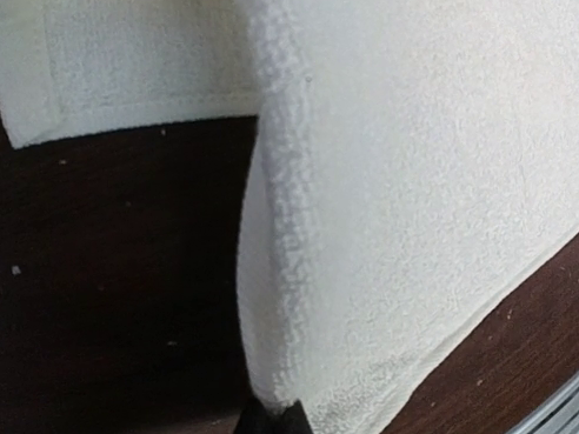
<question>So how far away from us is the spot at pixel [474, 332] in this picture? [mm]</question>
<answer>148 millimeters or so.</answer>
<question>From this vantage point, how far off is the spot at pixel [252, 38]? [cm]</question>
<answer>The camera is 9.4 centimeters from the spot at pixel [252, 38].</answer>
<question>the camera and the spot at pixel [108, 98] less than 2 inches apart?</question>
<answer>no</answer>
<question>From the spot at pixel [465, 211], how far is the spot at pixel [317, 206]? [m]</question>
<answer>Best guess: 0.059 meters.</answer>
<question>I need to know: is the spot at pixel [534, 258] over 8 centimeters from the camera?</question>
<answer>yes</answer>
